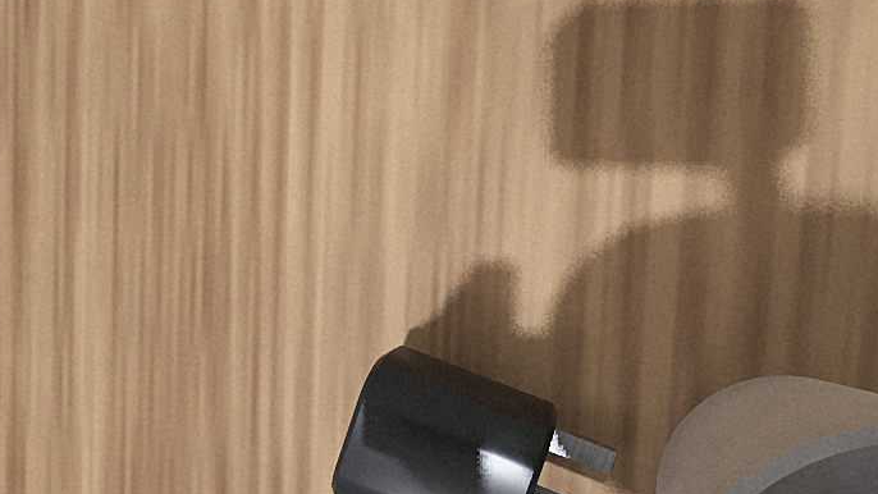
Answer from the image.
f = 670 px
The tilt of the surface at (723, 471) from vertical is 5°.
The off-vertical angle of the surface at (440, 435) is 85°.
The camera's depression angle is 78°.
